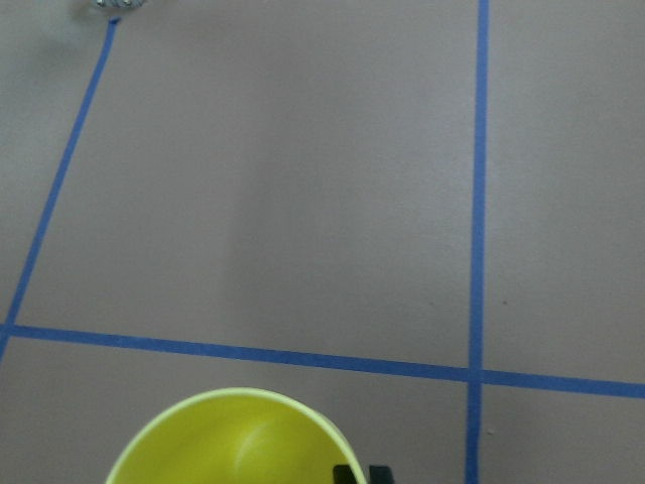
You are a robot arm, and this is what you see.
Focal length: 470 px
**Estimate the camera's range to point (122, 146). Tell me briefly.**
Roughly 46.5 cm.

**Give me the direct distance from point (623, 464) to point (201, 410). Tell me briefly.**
Approximately 29.0 cm.

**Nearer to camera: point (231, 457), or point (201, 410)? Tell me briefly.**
Point (201, 410), by the look of it.

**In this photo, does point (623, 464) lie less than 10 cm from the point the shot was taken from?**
Nope

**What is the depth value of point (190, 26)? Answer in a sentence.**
Its depth is about 51.9 cm.

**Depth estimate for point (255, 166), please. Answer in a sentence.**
I'd estimate 43.8 cm.

